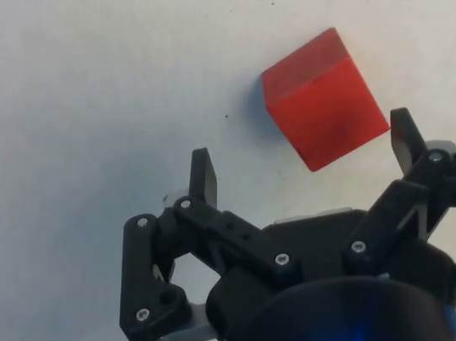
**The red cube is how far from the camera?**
It's about 268 millimeters away.

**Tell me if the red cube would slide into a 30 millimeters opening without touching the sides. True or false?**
False.

